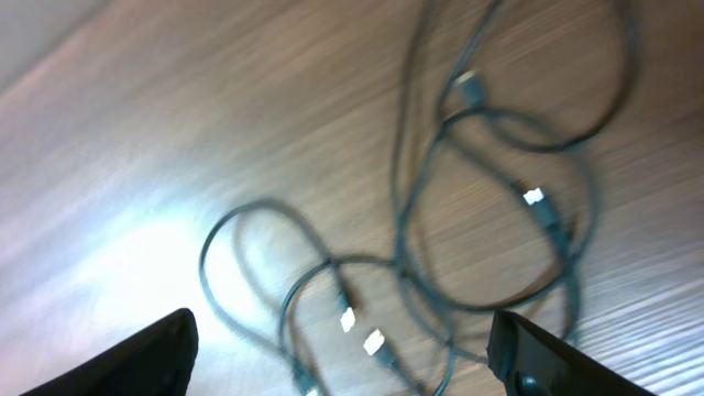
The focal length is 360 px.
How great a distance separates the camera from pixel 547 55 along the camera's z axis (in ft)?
0.959

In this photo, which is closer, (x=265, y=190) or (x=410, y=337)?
(x=410, y=337)

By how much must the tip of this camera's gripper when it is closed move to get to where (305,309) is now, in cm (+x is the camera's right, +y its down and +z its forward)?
(-4.2, 7.6, 25.8)

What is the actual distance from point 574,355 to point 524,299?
0.875ft

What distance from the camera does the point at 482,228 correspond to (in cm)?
31.1

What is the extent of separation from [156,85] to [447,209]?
327 millimetres

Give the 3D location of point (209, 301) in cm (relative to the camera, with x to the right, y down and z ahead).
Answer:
(-14.7, 11.1, 37.7)

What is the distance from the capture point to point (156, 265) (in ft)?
1.280

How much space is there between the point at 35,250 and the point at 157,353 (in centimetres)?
49.3

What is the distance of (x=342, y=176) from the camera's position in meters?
0.338

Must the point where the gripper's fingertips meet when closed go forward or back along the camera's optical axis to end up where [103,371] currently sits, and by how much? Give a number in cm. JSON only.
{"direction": "back", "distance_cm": 3.4}

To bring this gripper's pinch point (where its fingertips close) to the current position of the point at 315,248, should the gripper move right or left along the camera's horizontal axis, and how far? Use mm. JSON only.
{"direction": "left", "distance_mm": 32}

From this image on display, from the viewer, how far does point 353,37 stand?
1.078 ft

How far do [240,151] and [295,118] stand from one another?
67mm

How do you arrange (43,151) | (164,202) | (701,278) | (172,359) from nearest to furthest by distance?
(172,359) < (701,278) < (164,202) < (43,151)

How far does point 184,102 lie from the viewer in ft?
1.223

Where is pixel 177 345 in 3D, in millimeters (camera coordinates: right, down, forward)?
(-40, 35, 83)

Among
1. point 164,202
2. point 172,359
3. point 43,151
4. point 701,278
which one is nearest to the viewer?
point 172,359

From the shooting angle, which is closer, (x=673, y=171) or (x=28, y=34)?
(x=673, y=171)

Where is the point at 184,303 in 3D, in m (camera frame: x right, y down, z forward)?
(-0.178, 0.115, 0.385)

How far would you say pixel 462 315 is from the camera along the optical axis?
0.318m

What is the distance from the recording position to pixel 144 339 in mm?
73

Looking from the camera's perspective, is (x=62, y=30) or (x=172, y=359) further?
(x=62, y=30)

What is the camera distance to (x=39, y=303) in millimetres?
432

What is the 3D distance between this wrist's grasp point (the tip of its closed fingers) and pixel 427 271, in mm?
242

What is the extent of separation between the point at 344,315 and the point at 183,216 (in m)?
0.200

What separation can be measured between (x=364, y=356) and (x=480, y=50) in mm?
298
